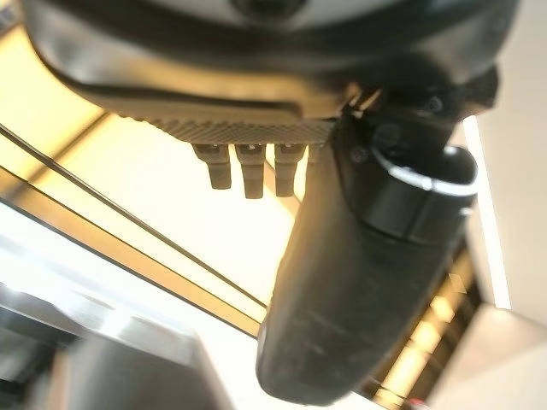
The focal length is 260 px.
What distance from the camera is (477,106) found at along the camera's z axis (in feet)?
0.176

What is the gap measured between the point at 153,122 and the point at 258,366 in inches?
3.57

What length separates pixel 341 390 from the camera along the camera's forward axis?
0.084 metres

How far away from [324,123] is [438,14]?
0.117ft

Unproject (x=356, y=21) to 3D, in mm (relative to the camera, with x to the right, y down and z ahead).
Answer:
(12, -33, 45)

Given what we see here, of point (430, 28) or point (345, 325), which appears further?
point (345, 325)

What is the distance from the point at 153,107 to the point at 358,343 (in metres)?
0.087

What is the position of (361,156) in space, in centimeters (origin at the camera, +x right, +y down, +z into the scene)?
(1.5, -1.2, 5.1)

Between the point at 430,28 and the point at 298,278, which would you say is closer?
the point at 430,28

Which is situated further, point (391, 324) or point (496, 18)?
point (391, 324)

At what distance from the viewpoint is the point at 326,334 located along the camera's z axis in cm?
7.2

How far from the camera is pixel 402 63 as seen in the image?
0.048m

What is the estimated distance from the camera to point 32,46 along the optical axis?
5.2 cm

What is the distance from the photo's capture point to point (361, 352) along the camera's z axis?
0.242 ft

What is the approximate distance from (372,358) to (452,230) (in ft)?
0.148

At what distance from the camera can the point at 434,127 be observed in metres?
0.054

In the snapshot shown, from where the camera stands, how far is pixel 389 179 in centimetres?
4.8

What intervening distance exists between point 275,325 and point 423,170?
2.28 inches

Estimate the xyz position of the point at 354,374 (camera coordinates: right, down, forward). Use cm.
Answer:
(2.0, 4.6, 7.6)

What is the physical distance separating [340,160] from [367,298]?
0.032 metres

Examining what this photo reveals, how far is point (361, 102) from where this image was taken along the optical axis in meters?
0.059
